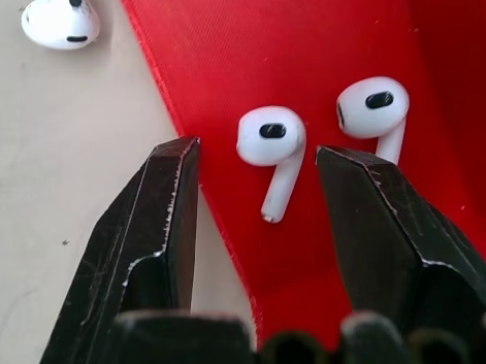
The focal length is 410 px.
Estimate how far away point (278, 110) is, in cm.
10.4
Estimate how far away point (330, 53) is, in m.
0.11
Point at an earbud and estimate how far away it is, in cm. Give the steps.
Pixel: (271, 131)
Edges: (270, 106), (270, 222)
Apparent size = 222 − 106 = 116 px
True size ≈ 3.1 cm
Depth = focal length × true size ÷ apparent size = 410 × 3.1 ÷ 116 = 11.0 cm
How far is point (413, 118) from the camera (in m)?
0.12
